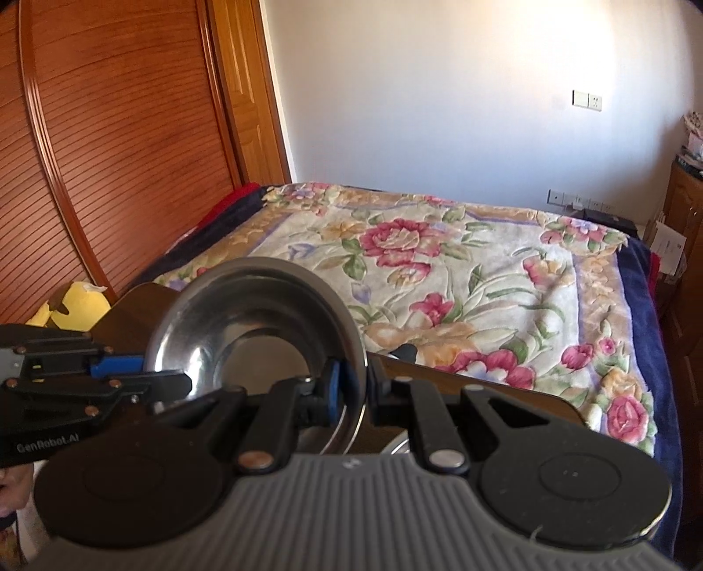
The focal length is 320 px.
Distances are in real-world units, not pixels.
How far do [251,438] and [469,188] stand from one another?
1.946m

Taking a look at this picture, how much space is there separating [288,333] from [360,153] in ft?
6.562

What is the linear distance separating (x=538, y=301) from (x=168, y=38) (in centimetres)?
140.3

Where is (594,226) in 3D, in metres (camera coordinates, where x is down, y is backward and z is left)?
(-0.213, -0.885, -0.825)

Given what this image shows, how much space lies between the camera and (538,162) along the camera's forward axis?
147.2 centimetres

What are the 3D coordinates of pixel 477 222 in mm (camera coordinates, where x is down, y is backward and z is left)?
(-222, -1026, -413)

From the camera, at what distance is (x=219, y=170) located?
3.746 feet

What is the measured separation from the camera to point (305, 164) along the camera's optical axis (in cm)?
220.4

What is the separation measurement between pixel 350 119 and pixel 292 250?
1.267 metres

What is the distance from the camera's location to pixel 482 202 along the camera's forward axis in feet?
5.840

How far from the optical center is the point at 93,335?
40.3 cm

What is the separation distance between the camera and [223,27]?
1366 mm

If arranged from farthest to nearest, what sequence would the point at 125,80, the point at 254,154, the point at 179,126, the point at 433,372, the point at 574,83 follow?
the point at 254,154, the point at 574,83, the point at 179,126, the point at 125,80, the point at 433,372

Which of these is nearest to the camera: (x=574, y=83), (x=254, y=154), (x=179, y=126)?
(x=179, y=126)

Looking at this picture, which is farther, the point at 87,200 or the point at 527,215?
the point at 527,215

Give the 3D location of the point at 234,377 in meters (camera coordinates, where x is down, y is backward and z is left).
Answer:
(0.052, -0.177, 0.070)

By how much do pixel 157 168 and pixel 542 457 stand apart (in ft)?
3.849

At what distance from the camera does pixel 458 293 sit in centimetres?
78.2

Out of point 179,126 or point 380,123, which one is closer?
point 179,126

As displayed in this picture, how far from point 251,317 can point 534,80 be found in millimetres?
1780

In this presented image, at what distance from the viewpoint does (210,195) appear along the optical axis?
1136 millimetres

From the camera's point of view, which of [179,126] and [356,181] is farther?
[356,181]

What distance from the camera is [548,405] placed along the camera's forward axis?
0.794ft
